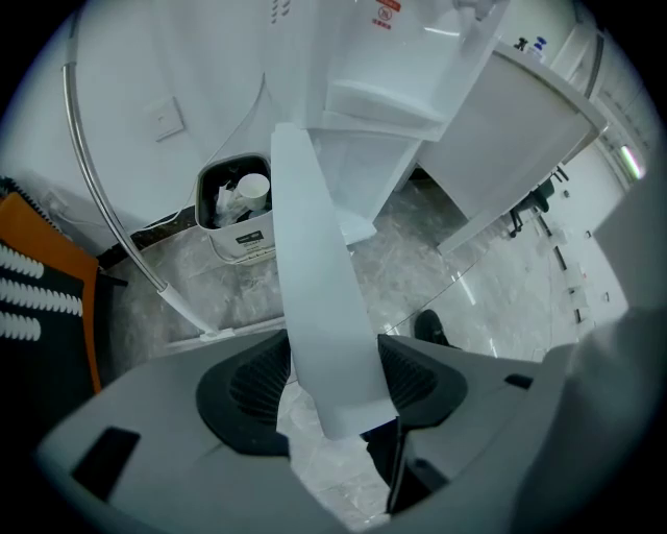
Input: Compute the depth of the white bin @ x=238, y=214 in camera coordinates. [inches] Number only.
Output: 13.6
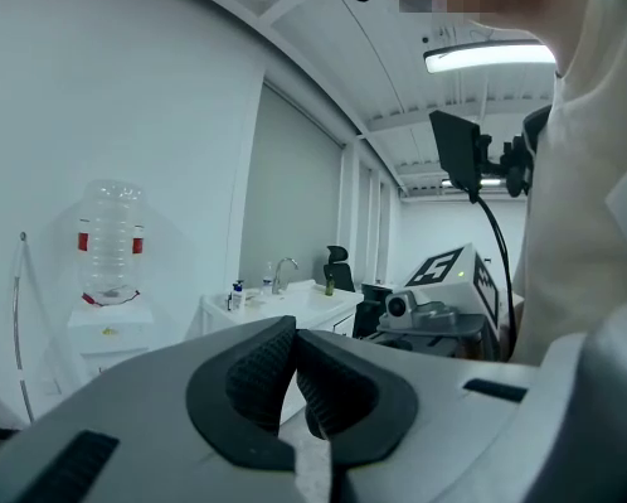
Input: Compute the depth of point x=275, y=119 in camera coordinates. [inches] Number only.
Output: 56.2
